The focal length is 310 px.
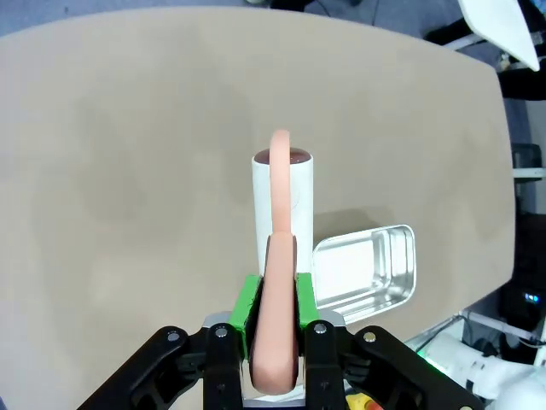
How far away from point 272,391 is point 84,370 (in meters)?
0.38

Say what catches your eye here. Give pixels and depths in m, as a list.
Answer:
- pan (367, 266): 0.484 m
- table (129, 128): 0.357 m
- roller (283, 192): 0.183 m

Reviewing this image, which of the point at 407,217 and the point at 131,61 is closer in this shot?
the point at 131,61

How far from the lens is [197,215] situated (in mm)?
391

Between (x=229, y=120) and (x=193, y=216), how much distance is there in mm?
136

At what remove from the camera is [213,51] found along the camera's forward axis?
0.39 metres

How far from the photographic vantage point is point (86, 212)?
341 millimetres

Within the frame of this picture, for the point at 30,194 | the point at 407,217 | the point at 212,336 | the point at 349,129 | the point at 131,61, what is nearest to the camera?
the point at 212,336

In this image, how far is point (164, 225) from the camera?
37.6cm

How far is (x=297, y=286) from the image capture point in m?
0.15

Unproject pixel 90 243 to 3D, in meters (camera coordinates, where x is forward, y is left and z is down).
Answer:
(0.343, 0.228, 0.042)

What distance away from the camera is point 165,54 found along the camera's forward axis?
368mm

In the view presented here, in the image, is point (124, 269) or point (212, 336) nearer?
point (212, 336)

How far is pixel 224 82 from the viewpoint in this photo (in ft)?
1.30

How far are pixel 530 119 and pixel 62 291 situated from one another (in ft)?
11.73

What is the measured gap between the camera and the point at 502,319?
6.692ft

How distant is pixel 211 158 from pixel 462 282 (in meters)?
0.59

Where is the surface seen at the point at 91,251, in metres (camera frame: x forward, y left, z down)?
(0.344, 0.228, 0.053)
